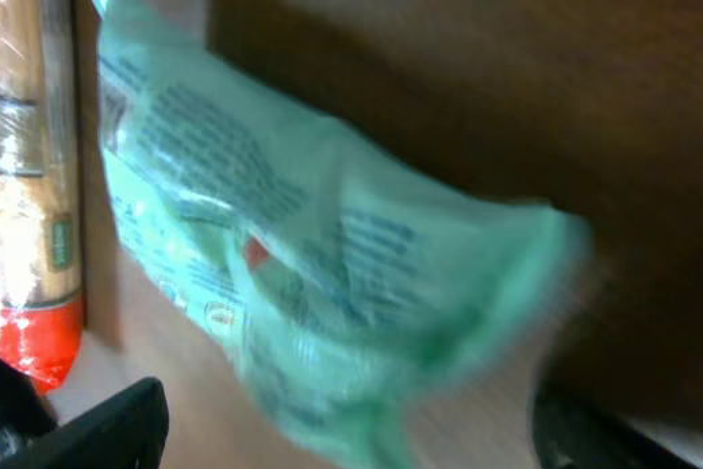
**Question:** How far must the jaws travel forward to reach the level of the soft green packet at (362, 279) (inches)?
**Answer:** 0.3 in

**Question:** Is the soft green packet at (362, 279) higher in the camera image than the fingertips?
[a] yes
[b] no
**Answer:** a

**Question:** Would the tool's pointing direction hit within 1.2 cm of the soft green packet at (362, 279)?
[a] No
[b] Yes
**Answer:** a

